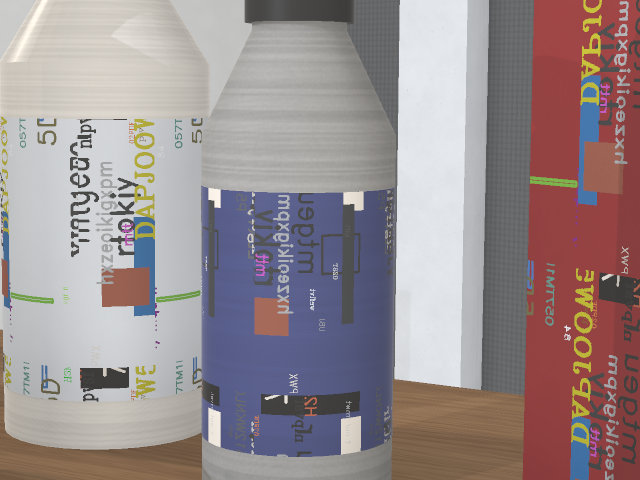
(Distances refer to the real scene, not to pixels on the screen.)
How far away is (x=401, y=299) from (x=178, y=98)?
2718 mm

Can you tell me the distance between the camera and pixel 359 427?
377mm

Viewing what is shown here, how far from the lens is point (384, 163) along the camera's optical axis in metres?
0.38

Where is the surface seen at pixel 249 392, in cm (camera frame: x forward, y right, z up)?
(37.3, -1.9, -4.0)

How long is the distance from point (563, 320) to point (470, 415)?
0.12 meters

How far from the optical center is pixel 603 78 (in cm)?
35.2

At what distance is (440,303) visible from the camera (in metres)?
3.09

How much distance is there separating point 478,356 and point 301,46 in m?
2.83

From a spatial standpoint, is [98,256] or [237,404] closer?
[237,404]

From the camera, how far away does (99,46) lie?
0.42 metres

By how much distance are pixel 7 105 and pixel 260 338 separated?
0.413 feet

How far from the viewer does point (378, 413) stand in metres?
0.38

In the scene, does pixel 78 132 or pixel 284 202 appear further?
pixel 78 132

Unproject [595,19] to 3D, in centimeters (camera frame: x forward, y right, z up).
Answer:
(35.4, 6.9, 5.5)

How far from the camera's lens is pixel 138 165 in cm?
42.9

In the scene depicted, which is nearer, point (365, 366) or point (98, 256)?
point (365, 366)

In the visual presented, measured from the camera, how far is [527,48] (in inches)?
119.31

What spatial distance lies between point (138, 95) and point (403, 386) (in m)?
0.17

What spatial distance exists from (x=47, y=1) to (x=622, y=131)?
189 mm

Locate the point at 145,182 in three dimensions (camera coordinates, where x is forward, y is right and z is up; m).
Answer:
(0.431, -0.053, 0.018)

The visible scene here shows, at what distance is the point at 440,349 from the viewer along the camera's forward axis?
310.2 cm
